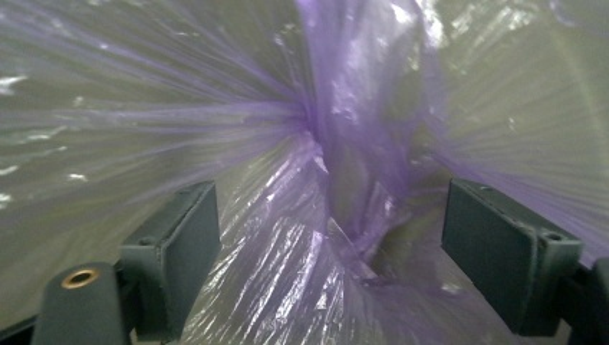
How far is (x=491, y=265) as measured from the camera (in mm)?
77

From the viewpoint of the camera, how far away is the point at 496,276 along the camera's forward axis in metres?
0.076

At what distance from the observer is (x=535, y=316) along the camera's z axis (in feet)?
0.219

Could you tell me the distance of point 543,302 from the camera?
0.066 meters

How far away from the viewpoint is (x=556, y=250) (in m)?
0.063

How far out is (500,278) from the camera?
2.92 inches

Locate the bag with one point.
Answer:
(316,144)

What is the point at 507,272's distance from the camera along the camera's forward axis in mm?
72
